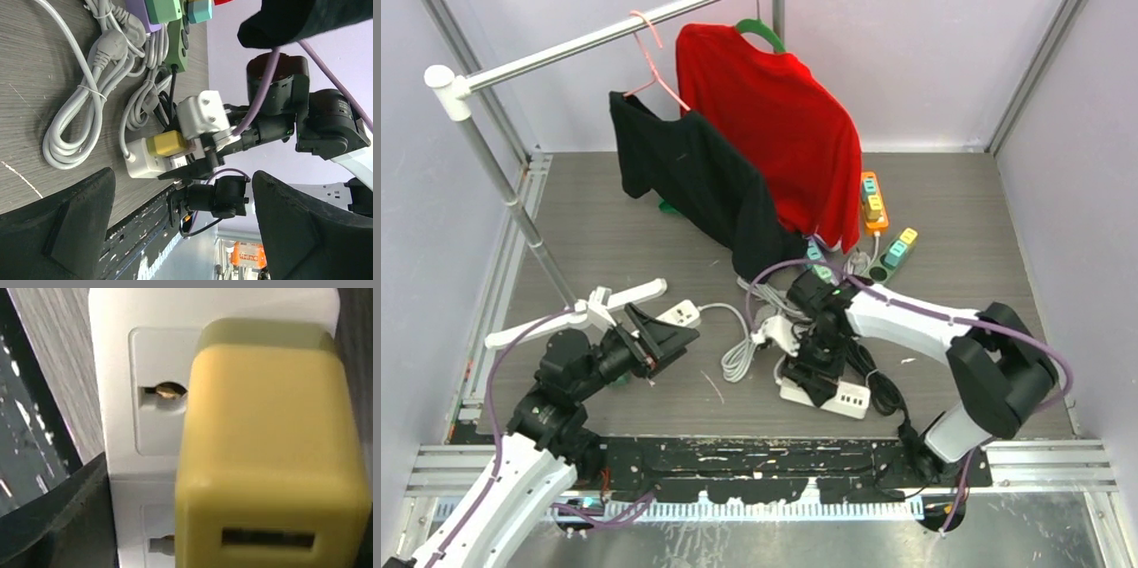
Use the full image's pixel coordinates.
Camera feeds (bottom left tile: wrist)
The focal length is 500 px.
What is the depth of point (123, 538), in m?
0.132
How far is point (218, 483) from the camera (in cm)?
7.4
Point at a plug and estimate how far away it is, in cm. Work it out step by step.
Pixel: (272, 491)
Edges: (176, 480), (368, 491)
Size in pixels = √((368 - 176)² + (491 - 480)²) = 192 px
Physical size ≈ 3.0 cm
Distance from the camera = focal length · physical size / size in pixels = 500 · 3.0 / 192 = 7.8 cm
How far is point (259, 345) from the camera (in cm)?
9.3
